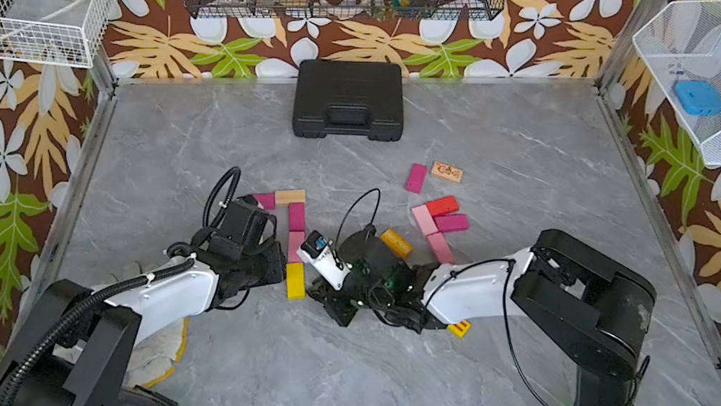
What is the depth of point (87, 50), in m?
0.795
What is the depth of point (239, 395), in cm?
81.0
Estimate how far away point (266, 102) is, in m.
1.195
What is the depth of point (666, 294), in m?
0.910
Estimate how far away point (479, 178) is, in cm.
106.5
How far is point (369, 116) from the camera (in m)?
1.092
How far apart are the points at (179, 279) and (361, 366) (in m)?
0.389
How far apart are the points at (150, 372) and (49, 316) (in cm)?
41.4
